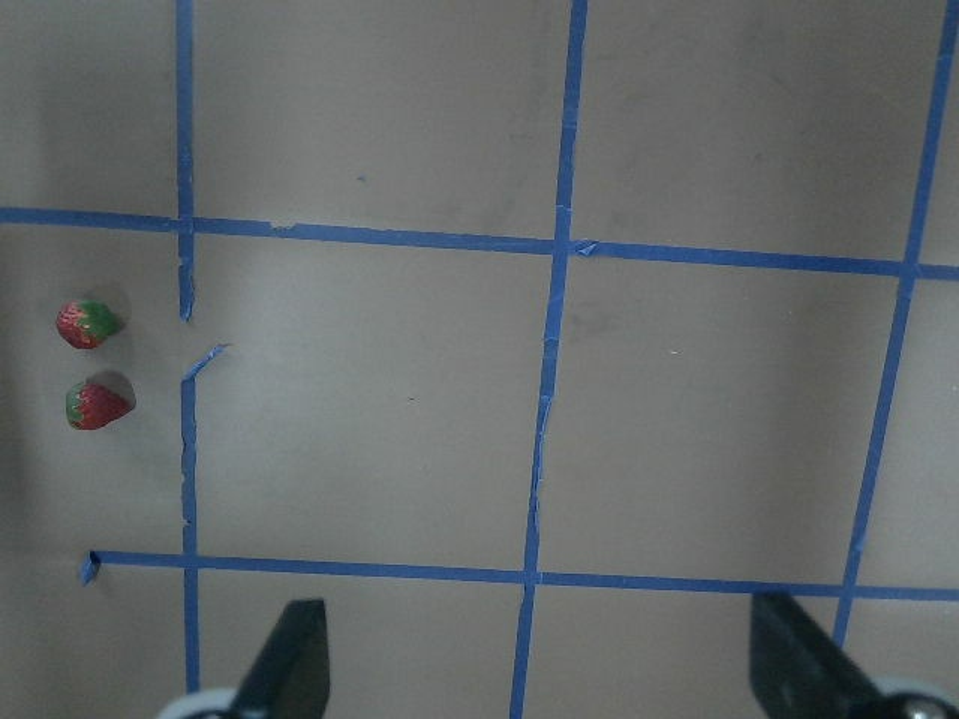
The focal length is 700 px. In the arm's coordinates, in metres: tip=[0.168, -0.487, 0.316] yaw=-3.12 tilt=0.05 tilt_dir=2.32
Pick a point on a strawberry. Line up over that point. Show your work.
Strawberry: pixel (84, 321)
Where the gripper would land: (489, 382)
Gap right in the image ≈ -0.251 m
Gap up in the image ≈ 0.050 m
Image right, in the arm's axes = (cos(yaw), sin(yaw)) = (cos(-3.12), sin(-3.12)) = (-1.000, -0.022)
Image up, in the arm's axes = (-sin(yaw), cos(yaw)) = (0.022, -1.000)
Move = gap right · image right + gap up · image up = -0.251 · (-1.000, -0.022) + 0.050 · (0.022, -1.000) = (0.252, -0.044) m
New position = tip + move = (0.168, -0.487) + (0.252, -0.044) = (0.420, -0.531) m
Length of the move = √(0.252² + (-0.044)²) = 0.256 m
Lined up to begin with (within 0.02 m)? 0.256 ≥ 0.02, so no
